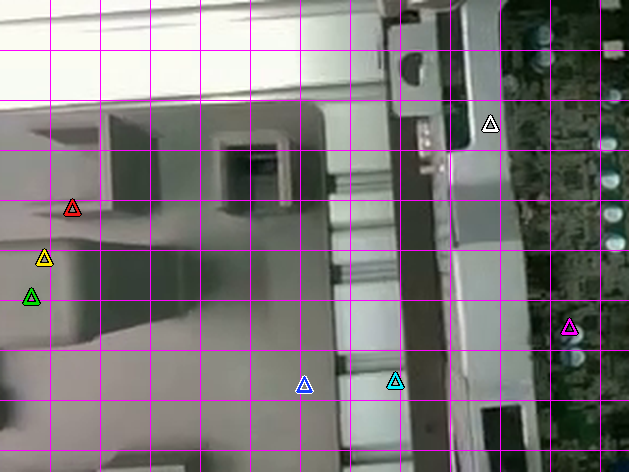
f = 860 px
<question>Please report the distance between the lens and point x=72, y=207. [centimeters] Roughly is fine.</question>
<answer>About 34 cm.</answer>
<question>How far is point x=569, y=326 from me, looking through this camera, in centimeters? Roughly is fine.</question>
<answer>About 34 cm.</answer>
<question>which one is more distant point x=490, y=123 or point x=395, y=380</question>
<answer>Point x=395, y=380.</answer>
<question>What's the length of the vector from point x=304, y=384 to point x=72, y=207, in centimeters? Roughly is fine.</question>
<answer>About 12 cm.</answer>
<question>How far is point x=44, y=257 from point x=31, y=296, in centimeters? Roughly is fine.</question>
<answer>About 1 cm.</answer>
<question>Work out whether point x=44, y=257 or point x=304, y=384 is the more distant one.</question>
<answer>Point x=304, y=384.</answer>
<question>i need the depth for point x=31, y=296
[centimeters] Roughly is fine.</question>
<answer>About 24 cm.</answer>
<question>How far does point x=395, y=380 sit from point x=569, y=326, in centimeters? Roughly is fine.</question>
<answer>About 8 cm.</answer>
